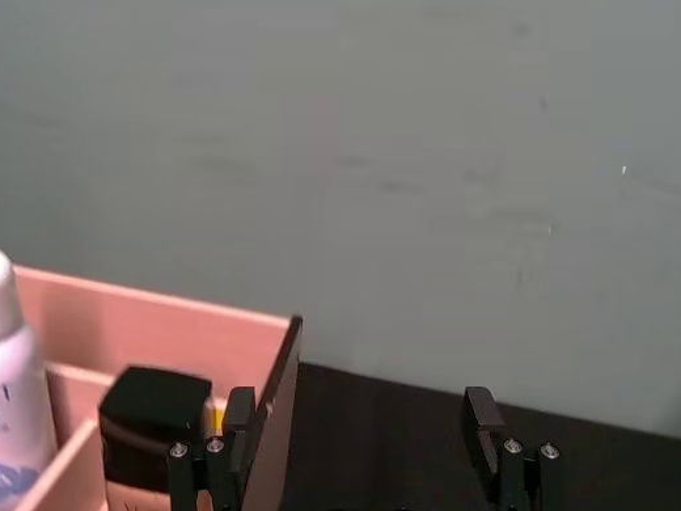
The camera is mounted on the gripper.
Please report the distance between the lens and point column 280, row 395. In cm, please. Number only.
23.3
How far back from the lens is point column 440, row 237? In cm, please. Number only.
39.5
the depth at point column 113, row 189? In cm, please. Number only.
41.7
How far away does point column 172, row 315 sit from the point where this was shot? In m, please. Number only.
0.273
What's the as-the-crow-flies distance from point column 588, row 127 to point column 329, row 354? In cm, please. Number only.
27.4
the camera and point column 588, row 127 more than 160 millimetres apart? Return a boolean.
True
